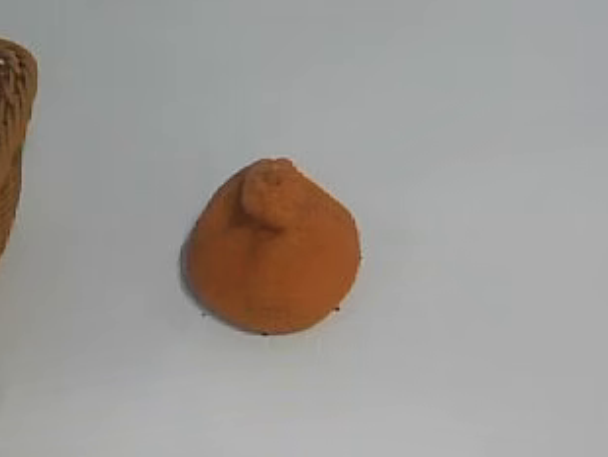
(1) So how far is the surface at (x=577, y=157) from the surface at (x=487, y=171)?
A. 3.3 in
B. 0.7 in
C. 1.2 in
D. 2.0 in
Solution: D
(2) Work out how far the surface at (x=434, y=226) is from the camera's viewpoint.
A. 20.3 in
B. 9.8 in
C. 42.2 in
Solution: A
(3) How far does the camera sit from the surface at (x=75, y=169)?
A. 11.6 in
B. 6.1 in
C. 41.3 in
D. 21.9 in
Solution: D
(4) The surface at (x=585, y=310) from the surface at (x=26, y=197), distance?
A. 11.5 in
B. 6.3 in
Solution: A
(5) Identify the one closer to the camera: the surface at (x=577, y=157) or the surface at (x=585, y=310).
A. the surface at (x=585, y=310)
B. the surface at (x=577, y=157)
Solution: A
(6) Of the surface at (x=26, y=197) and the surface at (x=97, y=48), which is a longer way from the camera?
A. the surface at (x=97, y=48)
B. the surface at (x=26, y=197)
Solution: A
